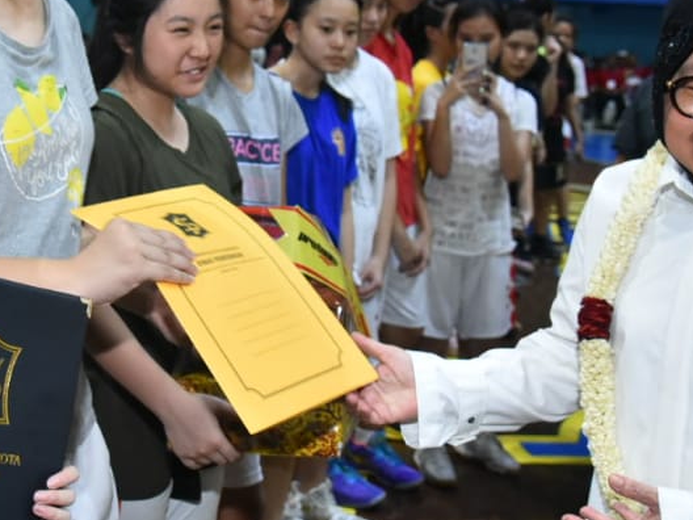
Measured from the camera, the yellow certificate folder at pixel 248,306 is 133.4 centimetres away.
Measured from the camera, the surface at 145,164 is 164.3 centimetres away.
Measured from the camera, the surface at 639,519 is 117.8 centimetres away.
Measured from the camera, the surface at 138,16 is 179.3 centimetres away.
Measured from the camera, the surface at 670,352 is 126.2 centimetres away.
